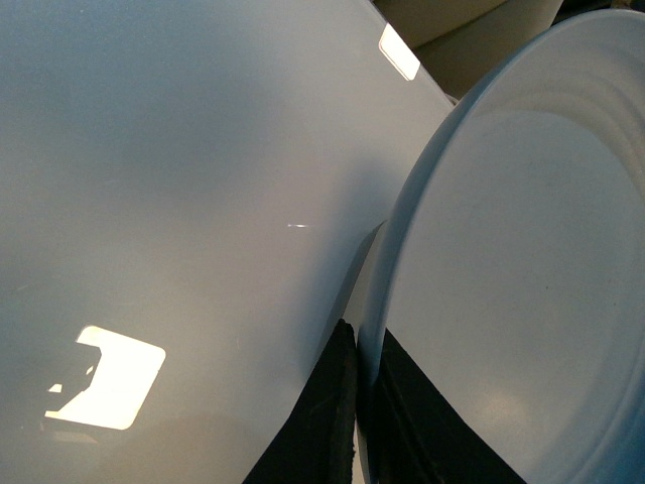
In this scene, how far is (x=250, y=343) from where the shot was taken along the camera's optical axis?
406 mm

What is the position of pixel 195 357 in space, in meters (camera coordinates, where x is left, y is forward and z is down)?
(0.118, 0.371, 0.101)

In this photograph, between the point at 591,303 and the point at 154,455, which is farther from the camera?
the point at 154,455

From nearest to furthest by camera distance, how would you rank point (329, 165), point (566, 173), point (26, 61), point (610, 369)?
point (566, 173), point (610, 369), point (26, 61), point (329, 165)

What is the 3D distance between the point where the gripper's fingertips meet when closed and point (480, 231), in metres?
0.057

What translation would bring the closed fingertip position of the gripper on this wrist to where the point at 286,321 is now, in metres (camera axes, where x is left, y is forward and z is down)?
(0.047, 0.331, 0.057)

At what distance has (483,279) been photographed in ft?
0.434

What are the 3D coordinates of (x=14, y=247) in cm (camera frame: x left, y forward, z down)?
(22.3, 28.8, 0.0)

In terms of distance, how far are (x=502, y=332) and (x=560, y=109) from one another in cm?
8.1

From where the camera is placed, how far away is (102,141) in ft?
1.059

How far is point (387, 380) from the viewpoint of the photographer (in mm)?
77

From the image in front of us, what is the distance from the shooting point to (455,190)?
12.1cm

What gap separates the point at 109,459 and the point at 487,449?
0.361 m

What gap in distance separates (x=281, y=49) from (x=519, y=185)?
0.364 meters

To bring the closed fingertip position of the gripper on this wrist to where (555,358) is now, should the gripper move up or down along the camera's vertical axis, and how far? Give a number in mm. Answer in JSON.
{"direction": "down", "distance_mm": 22}

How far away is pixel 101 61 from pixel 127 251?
0.510ft

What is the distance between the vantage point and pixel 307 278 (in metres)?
0.449

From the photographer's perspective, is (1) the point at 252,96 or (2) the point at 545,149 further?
(1) the point at 252,96

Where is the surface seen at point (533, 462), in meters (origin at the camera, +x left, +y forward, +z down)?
(-0.083, 0.155, 0.084)

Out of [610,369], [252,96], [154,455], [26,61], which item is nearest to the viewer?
[610,369]

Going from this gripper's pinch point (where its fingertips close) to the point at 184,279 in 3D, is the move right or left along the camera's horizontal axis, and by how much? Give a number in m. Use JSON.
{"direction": "left", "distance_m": 0.134}

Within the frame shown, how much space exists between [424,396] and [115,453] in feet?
1.147

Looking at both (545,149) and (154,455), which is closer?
(545,149)

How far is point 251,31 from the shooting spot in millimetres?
404

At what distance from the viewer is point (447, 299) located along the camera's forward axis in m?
0.125

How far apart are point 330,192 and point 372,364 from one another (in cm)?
39.6

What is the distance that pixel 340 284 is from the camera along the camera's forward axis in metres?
0.478
